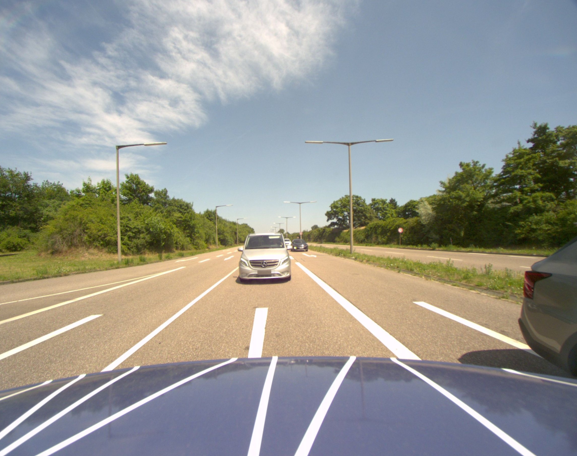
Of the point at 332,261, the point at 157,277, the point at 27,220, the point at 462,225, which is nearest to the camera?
the point at 157,277

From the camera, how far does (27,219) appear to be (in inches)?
1409

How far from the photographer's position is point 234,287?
8118 millimetres

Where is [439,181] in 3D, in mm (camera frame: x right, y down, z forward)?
(15703, -4721, 25441)

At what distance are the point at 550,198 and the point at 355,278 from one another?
69.0 feet

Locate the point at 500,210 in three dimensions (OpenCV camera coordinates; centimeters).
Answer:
(1859, -142, 2166)

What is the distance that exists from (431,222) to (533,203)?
9070mm

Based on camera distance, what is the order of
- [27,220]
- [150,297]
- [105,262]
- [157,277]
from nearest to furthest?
[150,297] < [157,277] < [105,262] < [27,220]

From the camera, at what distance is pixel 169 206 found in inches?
1245

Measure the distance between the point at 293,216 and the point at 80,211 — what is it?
60.2 meters

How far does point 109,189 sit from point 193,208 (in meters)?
15.5

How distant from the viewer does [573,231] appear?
17.1 metres

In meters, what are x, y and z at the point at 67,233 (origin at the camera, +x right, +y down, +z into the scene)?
(-19.46, 0.54, 19.11)

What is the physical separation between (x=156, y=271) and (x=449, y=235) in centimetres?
2856

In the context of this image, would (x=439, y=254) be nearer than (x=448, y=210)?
Yes

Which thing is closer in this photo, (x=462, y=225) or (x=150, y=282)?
(x=150, y=282)

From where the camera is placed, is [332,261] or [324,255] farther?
[324,255]

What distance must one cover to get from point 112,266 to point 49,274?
3.34 meters

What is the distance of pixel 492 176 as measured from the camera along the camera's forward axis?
80.0ft

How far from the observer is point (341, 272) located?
36.1 feet

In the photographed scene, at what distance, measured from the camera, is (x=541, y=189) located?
22.2 metres

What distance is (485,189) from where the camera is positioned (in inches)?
917

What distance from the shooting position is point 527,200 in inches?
792
